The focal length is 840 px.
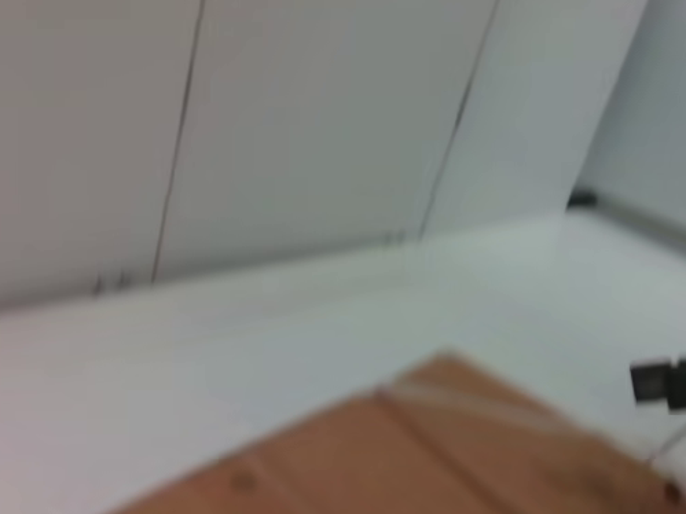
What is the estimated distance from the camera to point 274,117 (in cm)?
79.4

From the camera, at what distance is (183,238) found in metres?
0.790

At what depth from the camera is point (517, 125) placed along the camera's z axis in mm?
1086

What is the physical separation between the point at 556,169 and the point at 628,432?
0.577 meters

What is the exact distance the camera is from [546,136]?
1149 mm

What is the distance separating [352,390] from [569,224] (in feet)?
2.183

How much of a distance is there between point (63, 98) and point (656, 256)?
852mm

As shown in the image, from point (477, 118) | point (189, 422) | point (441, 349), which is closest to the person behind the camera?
point (189, 422)

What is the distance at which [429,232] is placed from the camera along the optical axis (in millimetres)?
1062

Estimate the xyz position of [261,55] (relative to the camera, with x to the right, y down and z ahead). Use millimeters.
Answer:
(-72, -179, 748)

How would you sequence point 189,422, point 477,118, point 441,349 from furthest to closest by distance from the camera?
point 477,118 → point 441,349 → point 189,422

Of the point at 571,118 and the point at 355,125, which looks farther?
the point at 571,118

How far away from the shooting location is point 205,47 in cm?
70.5

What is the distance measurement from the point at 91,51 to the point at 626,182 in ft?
2.951

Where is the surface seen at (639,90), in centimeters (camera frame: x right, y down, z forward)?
(43.4, -24.5, 123.8)

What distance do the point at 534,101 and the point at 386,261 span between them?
309mm

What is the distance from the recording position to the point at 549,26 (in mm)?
1029

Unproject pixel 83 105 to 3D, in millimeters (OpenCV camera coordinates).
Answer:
(-203, -119, 658)

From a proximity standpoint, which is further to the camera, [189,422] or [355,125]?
[355,125]

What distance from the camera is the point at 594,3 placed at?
107.3 cm

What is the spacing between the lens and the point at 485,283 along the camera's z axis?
3.166ft

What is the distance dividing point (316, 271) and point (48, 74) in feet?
1.199

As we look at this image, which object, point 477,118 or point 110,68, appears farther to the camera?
point 477,118
